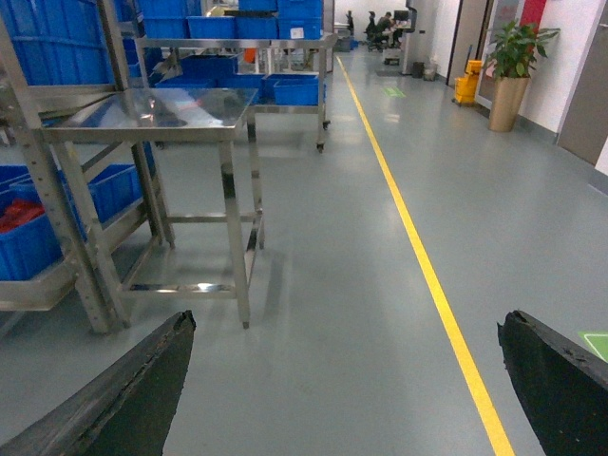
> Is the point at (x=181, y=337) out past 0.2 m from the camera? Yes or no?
no
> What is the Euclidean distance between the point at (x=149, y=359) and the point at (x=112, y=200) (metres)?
1.82 m
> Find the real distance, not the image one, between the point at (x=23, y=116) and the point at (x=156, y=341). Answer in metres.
1.22 m
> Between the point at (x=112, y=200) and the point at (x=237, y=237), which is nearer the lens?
the point at (x=237, y=237)
